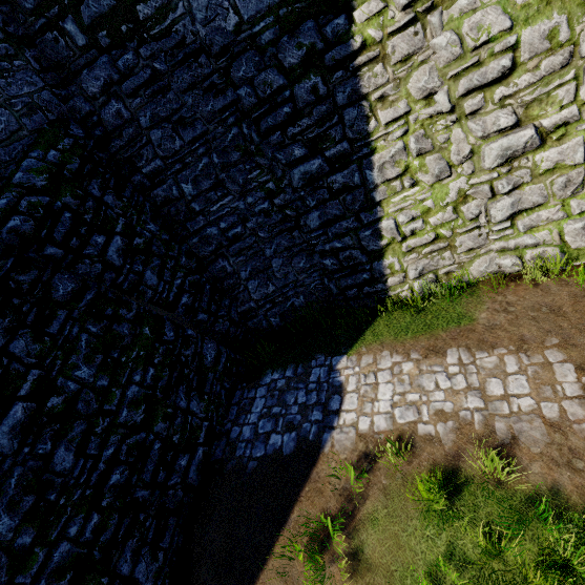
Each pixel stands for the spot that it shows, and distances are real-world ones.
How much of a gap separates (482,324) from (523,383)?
1.37 metres

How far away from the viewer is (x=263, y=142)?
6.85 m

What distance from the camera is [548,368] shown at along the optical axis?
5.16 meters

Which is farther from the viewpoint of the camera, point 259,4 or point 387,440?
point 259,4

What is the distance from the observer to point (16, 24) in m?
6.54

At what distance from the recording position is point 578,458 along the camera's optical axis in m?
4.26

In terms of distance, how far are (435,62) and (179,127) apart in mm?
5047

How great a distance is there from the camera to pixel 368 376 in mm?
6591

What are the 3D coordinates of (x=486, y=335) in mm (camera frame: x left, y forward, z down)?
(-3572, 6051, 786)

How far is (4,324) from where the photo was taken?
5013 millimetres

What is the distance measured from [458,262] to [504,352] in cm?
217

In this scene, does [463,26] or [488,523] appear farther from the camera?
[463,26]

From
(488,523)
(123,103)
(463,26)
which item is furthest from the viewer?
(123,103)

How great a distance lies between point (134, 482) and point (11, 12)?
9006 mm

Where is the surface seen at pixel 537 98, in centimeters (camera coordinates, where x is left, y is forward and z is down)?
(-408, 531, -323)

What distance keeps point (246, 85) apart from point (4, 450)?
6913 mm

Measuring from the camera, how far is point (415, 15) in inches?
204

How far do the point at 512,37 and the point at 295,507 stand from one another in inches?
318

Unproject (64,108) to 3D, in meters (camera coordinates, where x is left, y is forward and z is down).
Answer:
(4.74, 7.08, -3.84)

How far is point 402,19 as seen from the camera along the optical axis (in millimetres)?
5228

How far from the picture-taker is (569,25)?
15.6 ft

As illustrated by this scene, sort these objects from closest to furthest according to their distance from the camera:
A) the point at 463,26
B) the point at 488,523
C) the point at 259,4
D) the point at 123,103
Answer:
the point at 488,523, the point at 463,26, the point at 259,4, the point at 123,103
